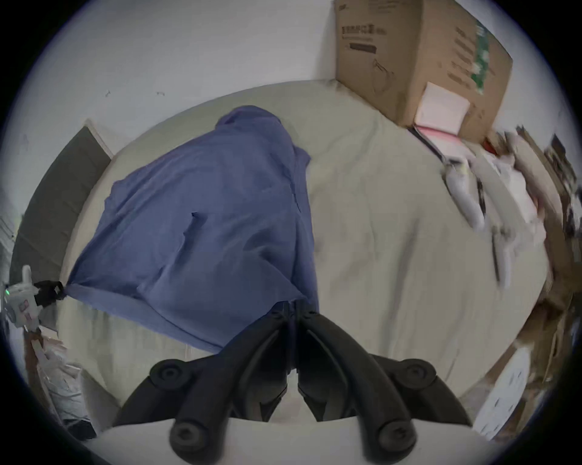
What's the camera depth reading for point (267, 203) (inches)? 9.2 inches
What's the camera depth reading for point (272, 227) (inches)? 8.3 inches
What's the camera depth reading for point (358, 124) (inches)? 14.0 inches
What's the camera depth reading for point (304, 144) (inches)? 12.6 inches
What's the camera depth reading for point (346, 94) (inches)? 19.5 inches
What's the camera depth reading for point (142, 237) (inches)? 9.1 inches
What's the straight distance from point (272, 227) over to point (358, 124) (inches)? 14.1 inches
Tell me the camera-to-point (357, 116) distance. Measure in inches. 15.1 inches
